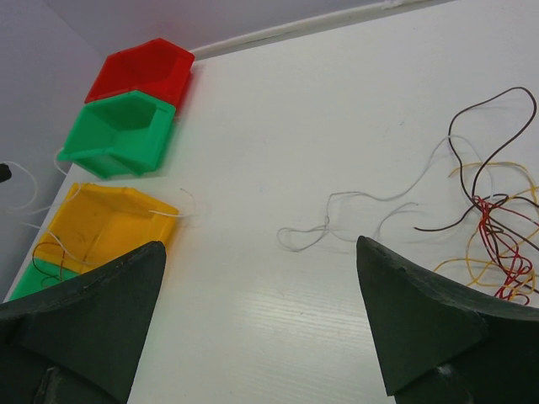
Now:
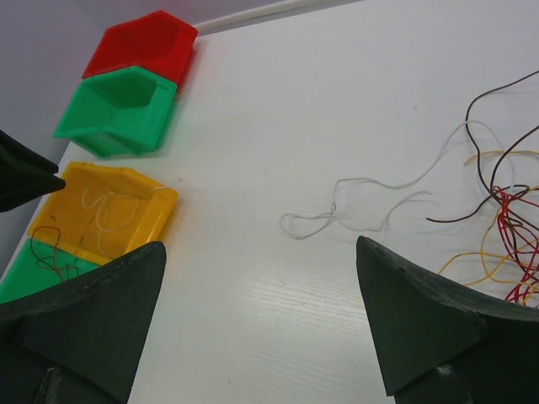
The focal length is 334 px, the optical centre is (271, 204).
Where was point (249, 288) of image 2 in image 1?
[249, 300]
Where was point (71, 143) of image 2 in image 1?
[73, 165]
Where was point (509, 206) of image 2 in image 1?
[490, 214]
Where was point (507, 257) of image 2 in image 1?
[491, 262]
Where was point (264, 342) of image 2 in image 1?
[265, 353]
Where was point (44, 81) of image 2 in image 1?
[47, 106]
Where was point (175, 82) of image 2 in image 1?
[174, 105]
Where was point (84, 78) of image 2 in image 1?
[86, 103]
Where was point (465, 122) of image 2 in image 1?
[448, 136]
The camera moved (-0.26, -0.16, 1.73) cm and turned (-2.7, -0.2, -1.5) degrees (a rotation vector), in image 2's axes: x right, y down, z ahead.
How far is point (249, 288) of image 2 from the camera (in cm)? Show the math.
In image 1: (249, 300)
Lens distortion: small
Without the rotation = (249, 300) rotated by (2.7, 0.2, 1.5) degrees = (248, 283)
Disparity in y = 283 - 288 = -5 px, too small to triangulate
Depth: about 36.4 cm
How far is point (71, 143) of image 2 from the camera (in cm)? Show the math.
In image 1: (73, 165)
Lens distortion: small
Without the rotation = (73, 165) rotated by (2.7, 0.2, 1.5) degrees = (74, 144)
Disparity in x = 74 - 71 = 3 px, too small to triangulate
Depth: about 66.3 cm
